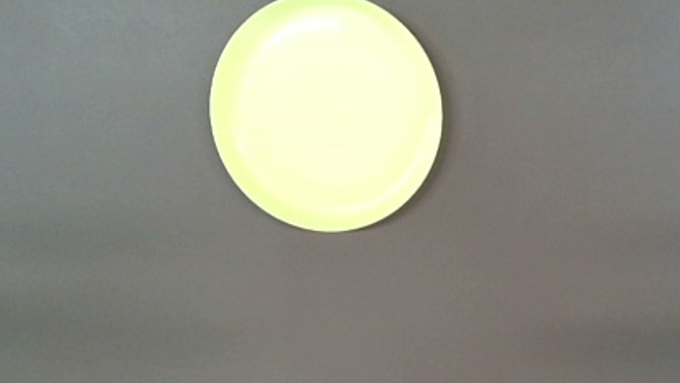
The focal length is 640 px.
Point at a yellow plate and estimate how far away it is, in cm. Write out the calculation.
Location: (327, 110)
Edge pixels: (210, 112), (443, 112)
Size in pixels = 443 - 210 = 233 px
Real size ≈ 18.7 cm
Depth = focal length * real size / size in pixels = 640 * 18.7 / 233 = 51.4 cm
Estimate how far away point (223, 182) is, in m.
0.54
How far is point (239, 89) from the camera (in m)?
0.51
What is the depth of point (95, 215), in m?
0.55
